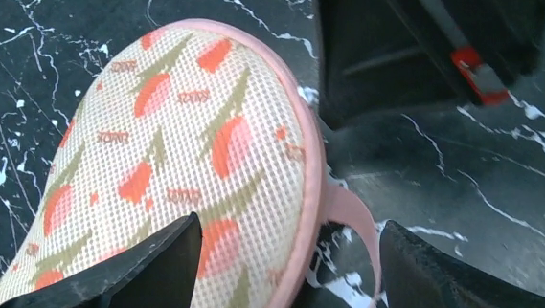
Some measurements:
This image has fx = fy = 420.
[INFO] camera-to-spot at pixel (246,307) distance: 177 mm
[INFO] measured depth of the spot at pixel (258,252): 180 mm
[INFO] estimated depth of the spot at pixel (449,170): 225 mm
